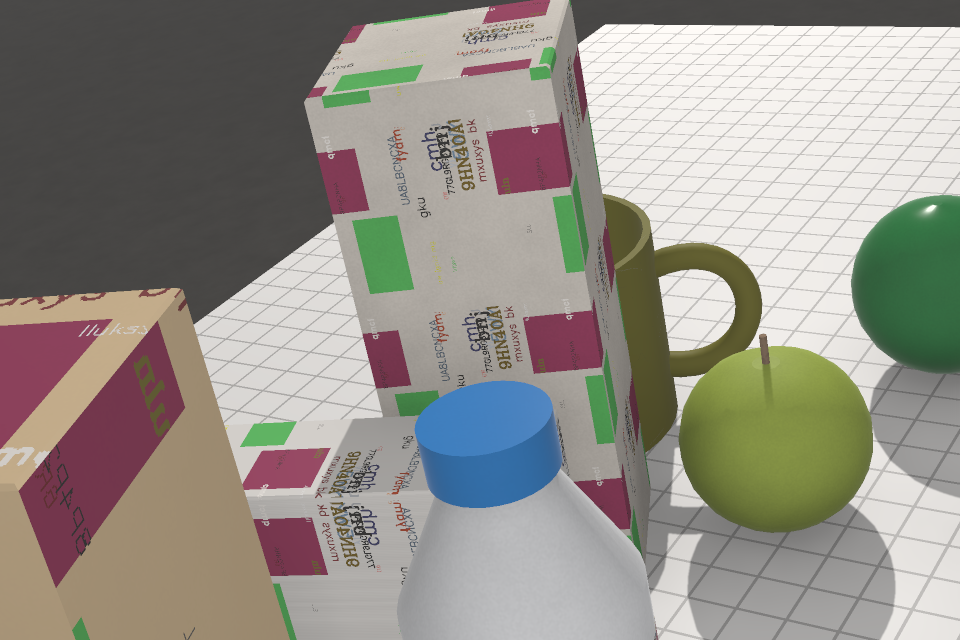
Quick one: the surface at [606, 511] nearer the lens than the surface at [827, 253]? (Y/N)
Y

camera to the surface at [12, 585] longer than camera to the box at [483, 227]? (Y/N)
N

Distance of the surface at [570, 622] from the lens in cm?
~33.6 centimeters

